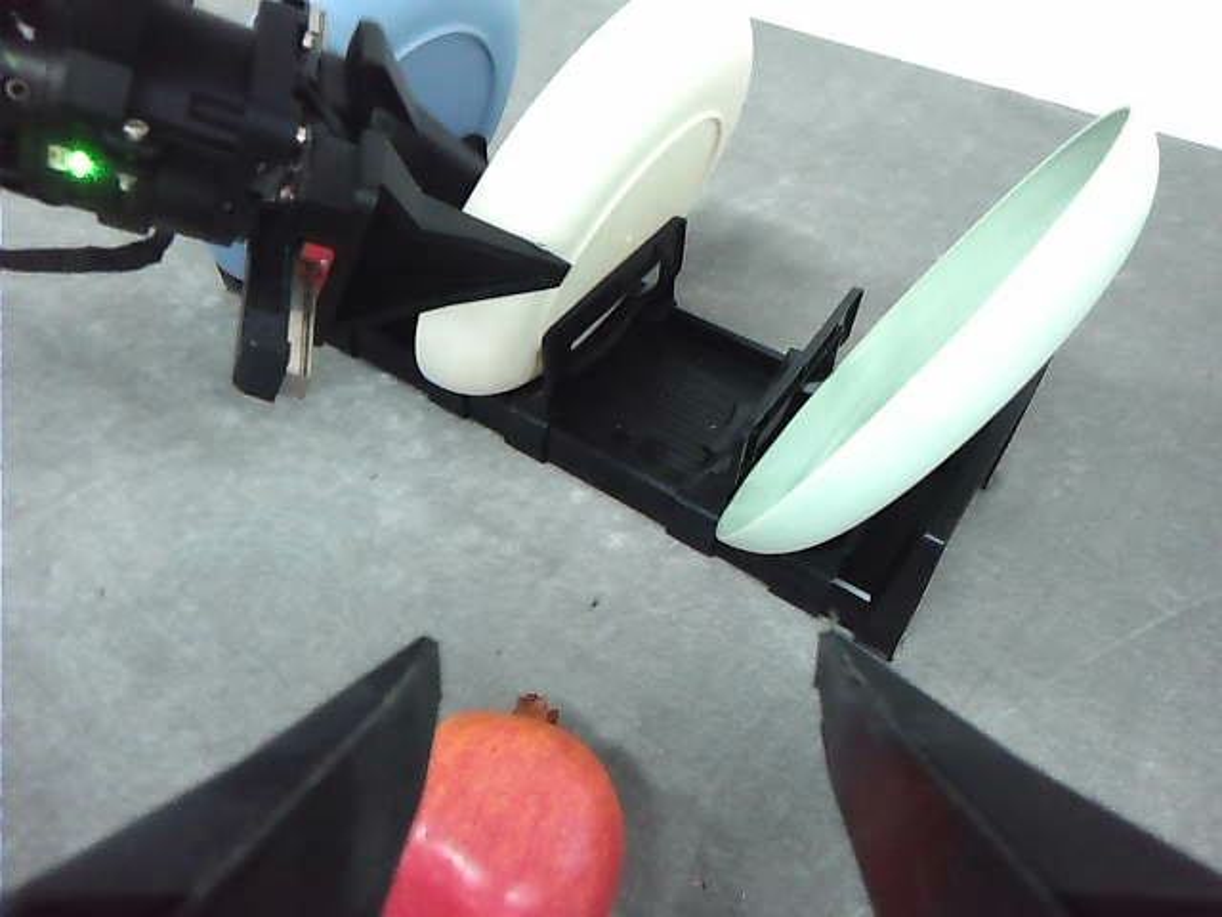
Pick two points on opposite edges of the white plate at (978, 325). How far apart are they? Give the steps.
Actual size: about 16.4 cm
Edge pixels: (761, 551), (1155, 141)
Apparent size = sqrt((1155 - 761)^2 + (551 - 141)^2) = 569 px
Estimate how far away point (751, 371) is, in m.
0.44
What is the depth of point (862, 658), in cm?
11.7
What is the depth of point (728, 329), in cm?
43.9
